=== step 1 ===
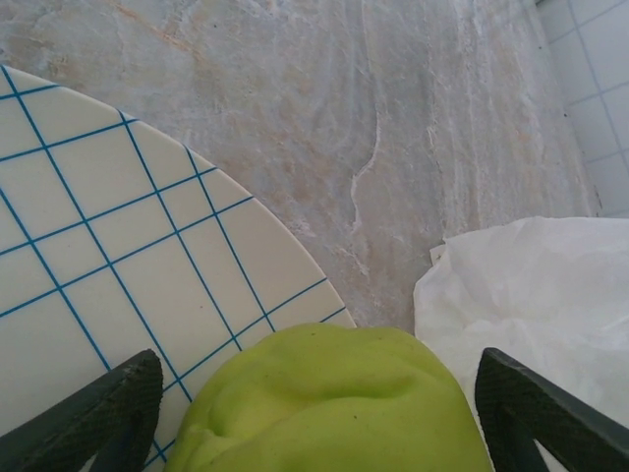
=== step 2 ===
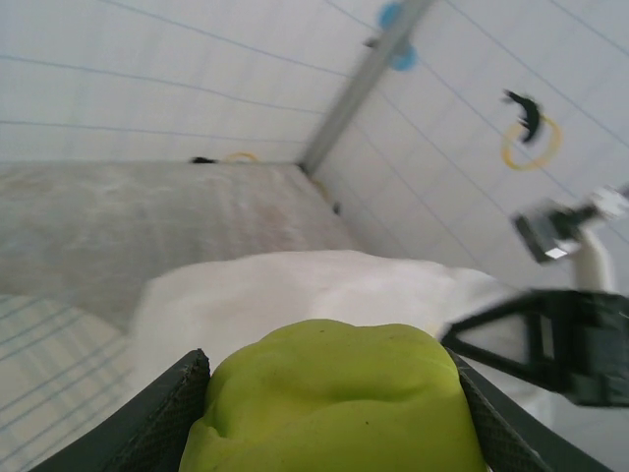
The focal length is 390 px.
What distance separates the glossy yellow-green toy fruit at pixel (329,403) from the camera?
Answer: Around 7.9 cm
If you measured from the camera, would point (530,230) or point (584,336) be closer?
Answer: Point (584,336)
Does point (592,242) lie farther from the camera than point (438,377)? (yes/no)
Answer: Yes
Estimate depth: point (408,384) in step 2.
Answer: Around 7.9 cm
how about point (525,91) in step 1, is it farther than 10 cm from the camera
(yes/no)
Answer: Yes
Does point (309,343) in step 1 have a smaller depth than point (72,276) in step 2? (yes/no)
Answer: Yes
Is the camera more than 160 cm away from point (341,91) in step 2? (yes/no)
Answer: No
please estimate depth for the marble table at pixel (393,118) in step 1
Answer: Around 20.5 cm
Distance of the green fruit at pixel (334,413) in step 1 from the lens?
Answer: Around 6.5 cm
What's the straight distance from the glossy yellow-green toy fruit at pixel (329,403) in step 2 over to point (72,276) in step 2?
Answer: Around 38.5 cm
